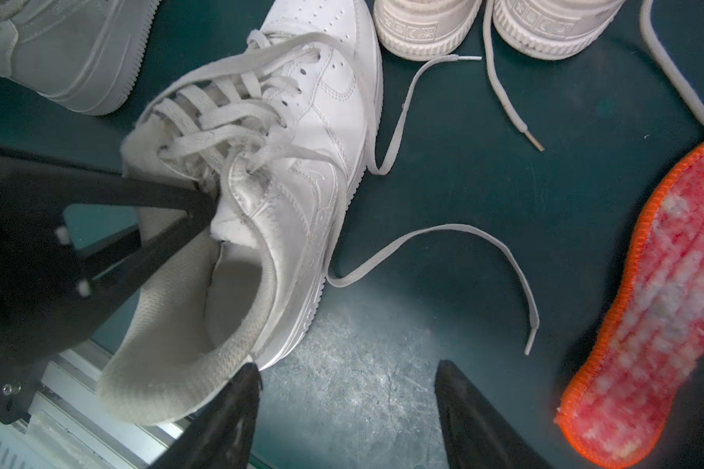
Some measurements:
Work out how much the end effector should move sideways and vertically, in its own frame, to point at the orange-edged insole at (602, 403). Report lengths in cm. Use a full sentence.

To line the gripper up with the orange-edged insole at (602, 403) in its own frame, it should move 17.0 cm to the right and 8.1 cm down.

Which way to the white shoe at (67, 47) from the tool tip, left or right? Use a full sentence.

For alignment with the white shoe at (67, 47), the direction of travel is left.

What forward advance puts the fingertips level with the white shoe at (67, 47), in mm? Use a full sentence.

The white shoe at (67, 47) lies ahead of the gripper tips, along the gripper axis, by 191 mm.

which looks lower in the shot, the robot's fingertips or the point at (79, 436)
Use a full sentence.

The point at (79, 436) is lower in the shot.

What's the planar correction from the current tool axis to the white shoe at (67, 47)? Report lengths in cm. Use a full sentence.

In gripper coordinates, pointing the fingers straight at the white shoe at (67, 47) calls for a shift of 22.4 cm to the left and 11.7 cm up.

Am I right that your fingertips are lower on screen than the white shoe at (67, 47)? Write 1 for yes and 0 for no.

1.

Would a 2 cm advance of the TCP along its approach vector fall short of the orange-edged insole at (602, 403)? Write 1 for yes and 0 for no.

1

